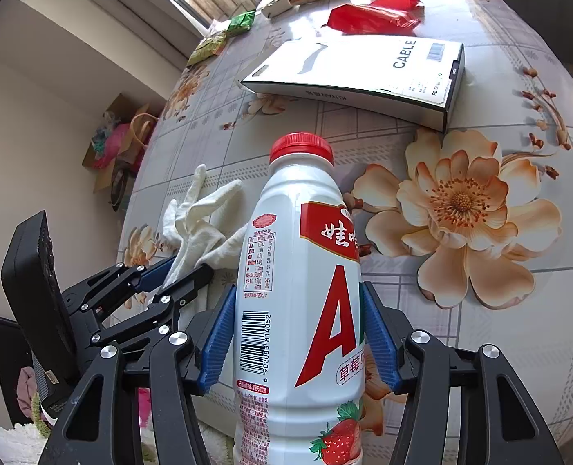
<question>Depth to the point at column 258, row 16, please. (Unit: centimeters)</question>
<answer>36.2 cm</answer>
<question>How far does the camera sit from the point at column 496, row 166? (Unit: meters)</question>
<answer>0.109 m</answer>
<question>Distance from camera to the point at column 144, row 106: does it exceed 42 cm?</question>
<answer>yep</answer>
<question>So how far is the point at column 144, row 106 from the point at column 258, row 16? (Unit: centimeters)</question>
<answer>94.5 cm</answer>
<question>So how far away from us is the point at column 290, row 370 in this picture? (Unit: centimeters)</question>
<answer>8.3 cm</answer>
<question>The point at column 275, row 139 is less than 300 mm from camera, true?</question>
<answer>yep</answer>
